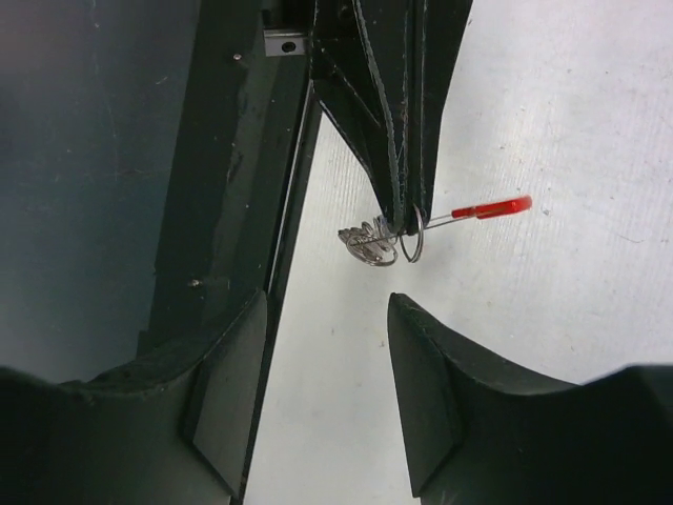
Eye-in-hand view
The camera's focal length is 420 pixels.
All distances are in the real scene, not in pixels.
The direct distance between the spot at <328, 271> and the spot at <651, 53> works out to 33.4 centimeters.
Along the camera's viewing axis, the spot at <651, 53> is 33.9 centimeters out.
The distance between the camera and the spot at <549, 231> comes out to 36.1 centimeters.
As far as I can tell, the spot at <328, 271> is 41.3 centimeters from the camera.
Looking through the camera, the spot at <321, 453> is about 41.6 centimeters away.
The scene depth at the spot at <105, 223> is 48.0 centimeters.
